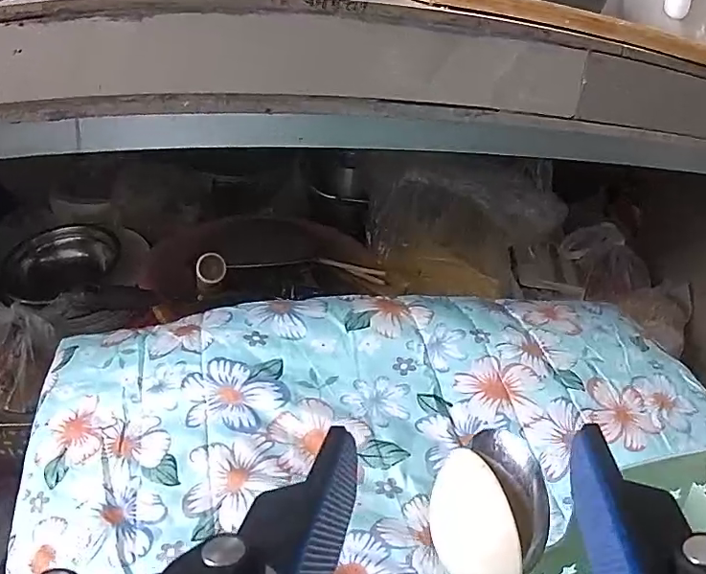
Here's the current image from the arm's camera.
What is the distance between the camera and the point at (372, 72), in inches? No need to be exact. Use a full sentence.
The point at (372, 72) appears at a camera distance of 15 inches.
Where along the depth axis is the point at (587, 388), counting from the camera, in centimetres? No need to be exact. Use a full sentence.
The point at (587, 388) lies at roughly 44 centimetres from the camera.
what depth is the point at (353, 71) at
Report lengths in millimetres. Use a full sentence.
The point at (353, 71) has a depth from the camera of 375 millimetres.
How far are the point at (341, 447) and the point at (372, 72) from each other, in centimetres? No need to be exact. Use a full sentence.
The vector from the point at (341, 447) to the point at (372, 72) has a length of 32 centimetres.
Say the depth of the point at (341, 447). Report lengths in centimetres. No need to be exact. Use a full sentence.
The camera is separated from the point at (341, 447) by 11 centimetres.
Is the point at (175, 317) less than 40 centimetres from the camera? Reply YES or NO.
NO
